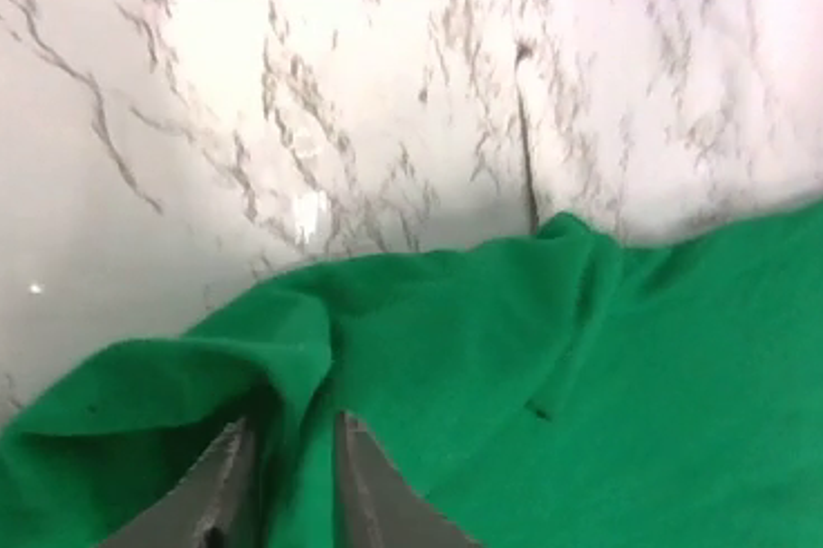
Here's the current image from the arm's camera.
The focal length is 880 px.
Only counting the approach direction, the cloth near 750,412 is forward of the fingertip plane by 10.5 cm.
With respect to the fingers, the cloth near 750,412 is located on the right.
